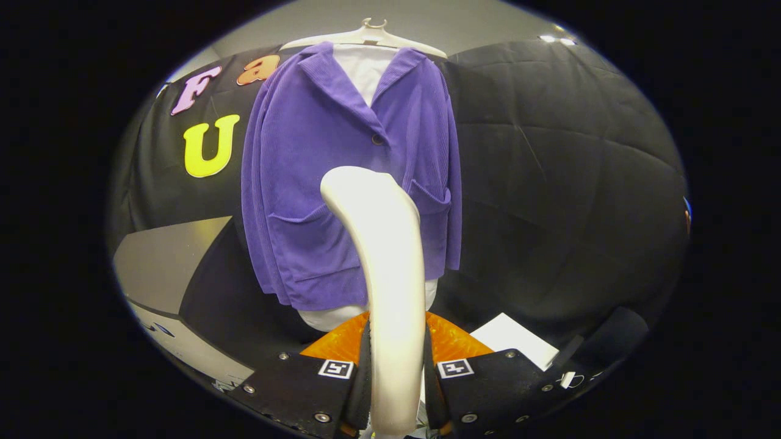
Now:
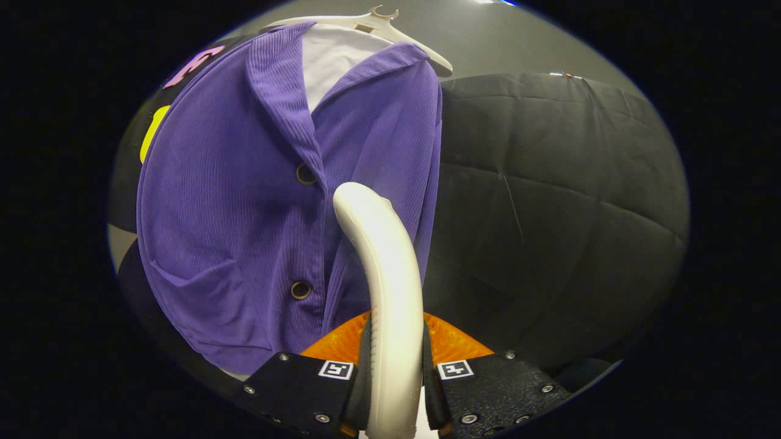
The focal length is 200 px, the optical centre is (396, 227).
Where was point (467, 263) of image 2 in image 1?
[503, 203]
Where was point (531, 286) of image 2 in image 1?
[558, 218]
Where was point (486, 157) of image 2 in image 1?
[501, 114]
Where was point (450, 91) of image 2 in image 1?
[456, 64]
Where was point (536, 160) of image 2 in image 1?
[539, 112]
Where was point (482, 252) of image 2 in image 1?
[514, 192]
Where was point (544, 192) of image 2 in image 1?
[551, 137]
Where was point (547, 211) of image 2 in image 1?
[556, 152]
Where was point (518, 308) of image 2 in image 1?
[551, 239]
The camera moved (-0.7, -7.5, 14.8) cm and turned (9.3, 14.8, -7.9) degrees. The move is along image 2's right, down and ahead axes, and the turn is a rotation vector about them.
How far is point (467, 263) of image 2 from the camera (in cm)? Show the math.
In image 1: (503, 203)
Lens distortion: too large to triangulate
Depth by eye ~ 60.9 cm
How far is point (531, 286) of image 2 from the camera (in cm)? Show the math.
In image 1: (558, 218)
Lens distortion: too large to triangulate
Depth by eye ~ 44.2 cm
